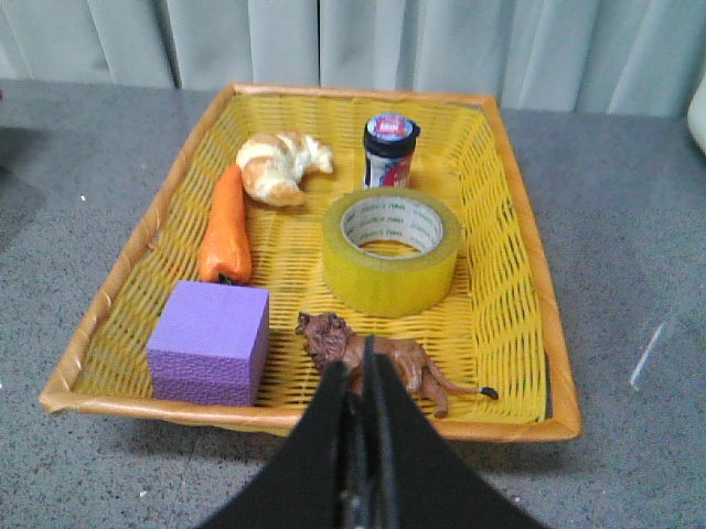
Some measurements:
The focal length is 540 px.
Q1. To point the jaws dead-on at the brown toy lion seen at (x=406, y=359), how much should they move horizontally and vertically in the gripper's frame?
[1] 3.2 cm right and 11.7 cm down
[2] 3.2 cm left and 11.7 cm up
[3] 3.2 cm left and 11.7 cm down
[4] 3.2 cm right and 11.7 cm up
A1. 1

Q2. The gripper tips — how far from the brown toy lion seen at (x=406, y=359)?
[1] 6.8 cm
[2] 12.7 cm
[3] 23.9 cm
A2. 3

